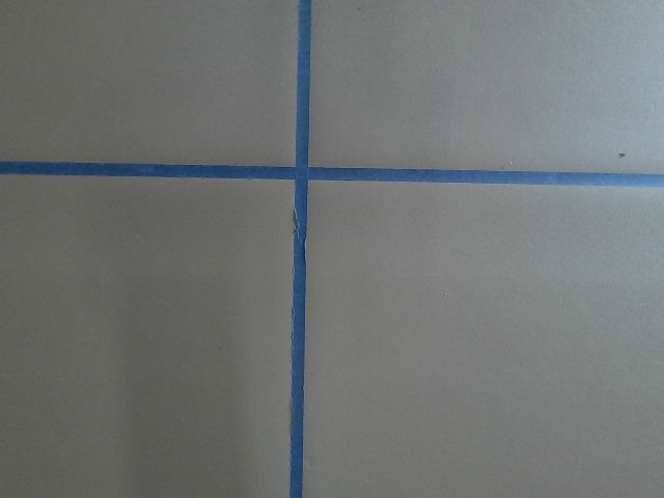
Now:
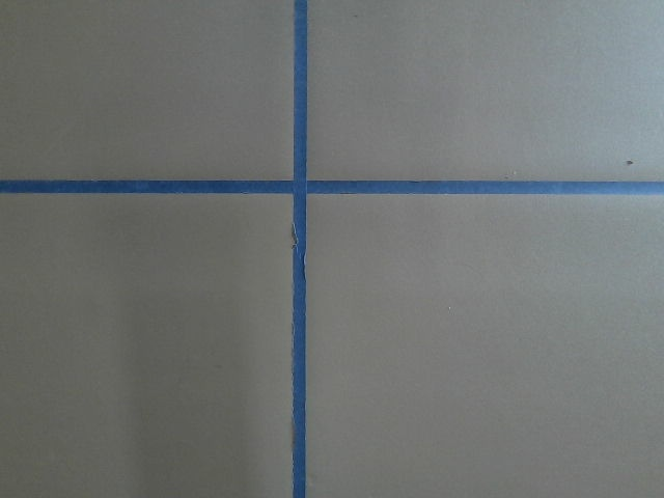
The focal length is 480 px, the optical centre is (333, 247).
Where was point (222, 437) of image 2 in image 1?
[221, 418]
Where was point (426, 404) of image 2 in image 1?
[423, 388]
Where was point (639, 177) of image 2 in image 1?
[631, 170]
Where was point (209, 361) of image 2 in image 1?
[209, 343]
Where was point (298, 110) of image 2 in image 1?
[301, 98]
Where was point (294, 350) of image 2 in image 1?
[293, 333]
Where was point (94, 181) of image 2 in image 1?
[100, 164]
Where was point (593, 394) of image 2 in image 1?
[586, 381]
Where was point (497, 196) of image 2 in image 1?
[493, 185]
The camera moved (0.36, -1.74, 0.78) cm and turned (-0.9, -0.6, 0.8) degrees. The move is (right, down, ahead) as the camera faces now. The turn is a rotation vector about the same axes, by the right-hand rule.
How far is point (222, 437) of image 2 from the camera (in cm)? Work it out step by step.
In image 1: (221, 418)
Lens distortion: small
With the camera's turn undone = (221, 418) rotated by (0.9, 0.6, -0.8) degrees = (229, 411)
Shift in y = 411 - 437 = -26 px
Pixels from centre = 411 - 247 = 164 px
Depth = (focal length · move down - pixels from centre · move ahead) / shift = (480 · (-1.74) - 164 · 0.78) / (-26) = (-835.2 - 127.92) / (-26) = -963.12 / (-26) = 37.0 cm
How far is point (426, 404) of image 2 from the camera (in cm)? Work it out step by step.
In image 1: (423, 388)
Lens distortion: small
With the camera's turn undone = (423, 388) rotated by (0.9, 0.6, -0.8) degrees = (430, 379)
Shift in y = 379 - 404 = -25 px
Pixels from centre = 379 - 247 = 132 px
Depth = (focal length · move down - pixels from centre · move ahead) / shift = (480 · (-1.74) - 132 · 0.78) / (-25) = (-835.2 - 102.96) / (-25) = -938.16 / (-25) = 37.5 cm
